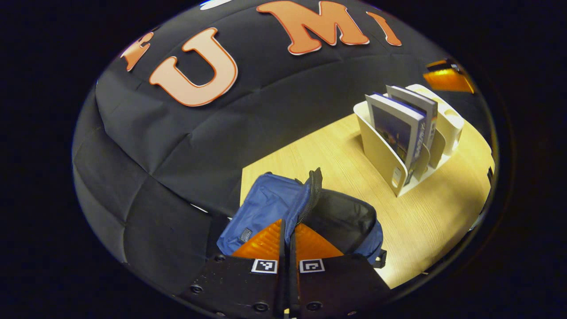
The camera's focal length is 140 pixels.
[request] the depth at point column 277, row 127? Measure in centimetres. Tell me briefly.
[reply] Point column 277, row 127 appears at a camera distance of 60.3 centimetres.
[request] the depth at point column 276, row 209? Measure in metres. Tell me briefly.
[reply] The depth of point column 276, row 209 is 0.362 metres.
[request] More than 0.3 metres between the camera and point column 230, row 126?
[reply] Yes
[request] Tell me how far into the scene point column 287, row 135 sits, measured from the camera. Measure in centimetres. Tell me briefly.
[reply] Point column 287, row 135 appears at a camera distance of 65.5 centimetres.
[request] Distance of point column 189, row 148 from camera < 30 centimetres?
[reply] No
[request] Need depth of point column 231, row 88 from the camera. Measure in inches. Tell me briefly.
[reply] Relative to the camera, point column 231, row 88 sits at a depth of 16.5 inches.
